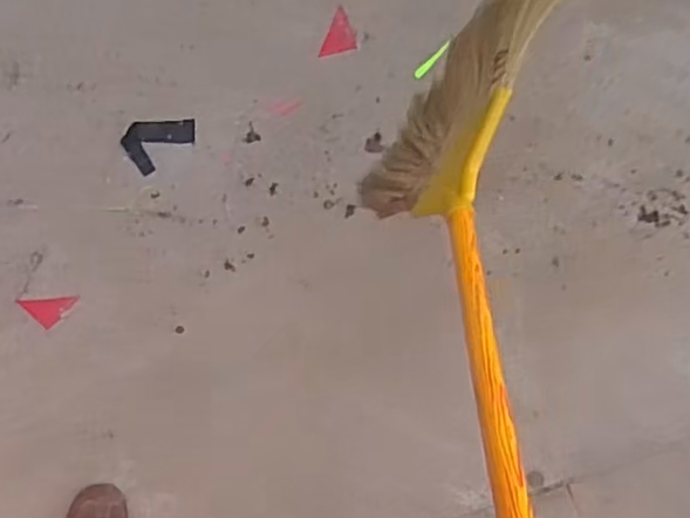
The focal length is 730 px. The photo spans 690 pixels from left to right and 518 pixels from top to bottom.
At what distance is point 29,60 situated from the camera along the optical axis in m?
1.188

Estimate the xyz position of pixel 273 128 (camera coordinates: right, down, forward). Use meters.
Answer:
(-0.126, -0.222, 1.284)

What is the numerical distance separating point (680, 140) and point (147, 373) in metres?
1.065

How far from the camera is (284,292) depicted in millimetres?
1224

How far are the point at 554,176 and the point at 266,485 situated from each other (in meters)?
0.750

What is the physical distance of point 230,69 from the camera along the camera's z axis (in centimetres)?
129.2

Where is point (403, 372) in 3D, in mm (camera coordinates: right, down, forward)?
(93, 185, 1198)

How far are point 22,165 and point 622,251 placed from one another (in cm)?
106.0

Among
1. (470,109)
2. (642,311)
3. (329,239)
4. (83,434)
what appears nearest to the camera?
(470,109)

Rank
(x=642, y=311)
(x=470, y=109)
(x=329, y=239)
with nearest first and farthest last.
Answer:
(x=470, y=109)
(x=329, y=239)
(x=642, y=311)

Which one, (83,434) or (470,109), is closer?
(470,109)

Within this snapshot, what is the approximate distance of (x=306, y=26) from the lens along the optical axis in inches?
53.26

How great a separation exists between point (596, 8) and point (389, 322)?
70.4cm

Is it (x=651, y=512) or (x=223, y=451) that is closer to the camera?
(x=223, y=451)

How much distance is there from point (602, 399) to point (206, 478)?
2.252ft

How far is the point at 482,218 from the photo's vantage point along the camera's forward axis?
1351 millimetres

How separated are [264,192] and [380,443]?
1.517 ft

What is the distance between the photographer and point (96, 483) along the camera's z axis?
1071 mm

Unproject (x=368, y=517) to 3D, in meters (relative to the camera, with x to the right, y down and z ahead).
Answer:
(0.039, 0.420, 1.168)

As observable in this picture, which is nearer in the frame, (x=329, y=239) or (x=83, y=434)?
(x=83, y=434)

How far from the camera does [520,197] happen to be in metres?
1.375

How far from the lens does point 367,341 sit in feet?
3.967

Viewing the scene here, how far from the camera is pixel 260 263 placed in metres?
1.229
